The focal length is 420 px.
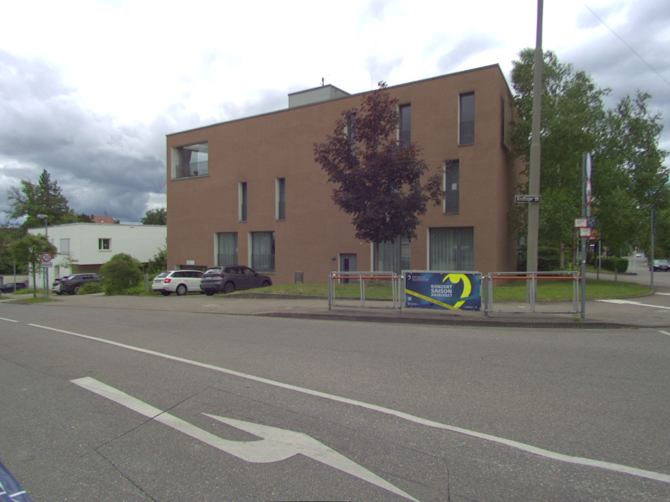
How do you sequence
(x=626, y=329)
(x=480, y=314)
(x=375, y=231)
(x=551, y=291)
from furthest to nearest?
(x=375, y=231) → (x=551, y=291) → (x=480, y=314) → (x=626, y=329)

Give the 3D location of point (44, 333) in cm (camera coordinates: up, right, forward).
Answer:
(-203, -739, 1026)

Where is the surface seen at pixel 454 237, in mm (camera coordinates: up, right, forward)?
(656, 5947, 21083)

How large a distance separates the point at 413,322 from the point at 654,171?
15917mm

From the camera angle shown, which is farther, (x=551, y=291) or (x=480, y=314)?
(x=551, y=291)

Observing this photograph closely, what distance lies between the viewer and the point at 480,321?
963cm

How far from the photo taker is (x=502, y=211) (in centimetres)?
2094

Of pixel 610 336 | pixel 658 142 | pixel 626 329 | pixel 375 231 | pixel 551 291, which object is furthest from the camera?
pixel 658 142

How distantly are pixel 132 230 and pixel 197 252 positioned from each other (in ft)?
86.9

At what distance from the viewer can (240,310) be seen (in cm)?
1416

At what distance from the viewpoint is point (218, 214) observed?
28308 mm

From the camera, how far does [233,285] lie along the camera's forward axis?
2126 cm

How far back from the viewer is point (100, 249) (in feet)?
158

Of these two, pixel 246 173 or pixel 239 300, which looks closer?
pixel 239 300

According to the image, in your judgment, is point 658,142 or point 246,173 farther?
point 246,173

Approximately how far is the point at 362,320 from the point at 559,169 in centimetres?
1624

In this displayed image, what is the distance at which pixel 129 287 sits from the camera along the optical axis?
2892cm

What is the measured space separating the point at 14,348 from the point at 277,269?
18159mm

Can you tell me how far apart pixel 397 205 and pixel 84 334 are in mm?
10652

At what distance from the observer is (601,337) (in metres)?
8.13

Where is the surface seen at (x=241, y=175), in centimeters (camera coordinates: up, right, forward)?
(483, -619, 2722)

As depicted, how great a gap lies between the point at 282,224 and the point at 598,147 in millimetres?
16997

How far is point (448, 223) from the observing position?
20619 millimetres
